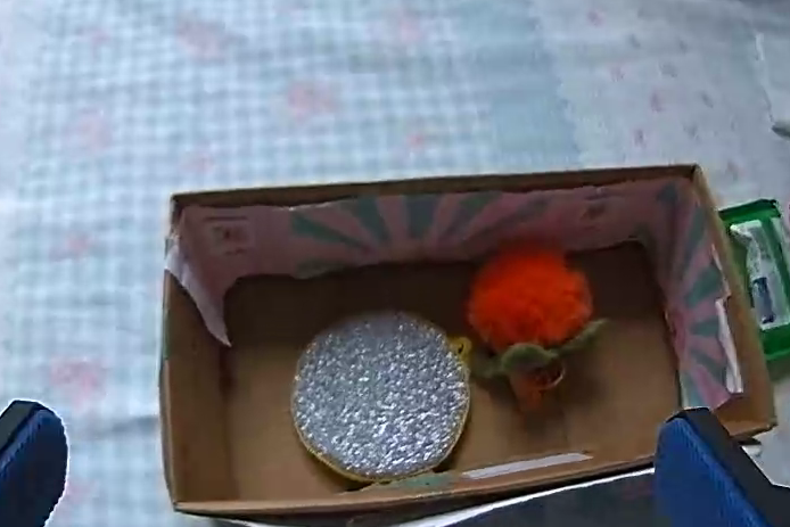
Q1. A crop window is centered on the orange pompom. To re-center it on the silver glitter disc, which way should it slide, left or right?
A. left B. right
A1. A

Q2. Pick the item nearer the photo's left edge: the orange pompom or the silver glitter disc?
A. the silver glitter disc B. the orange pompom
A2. A

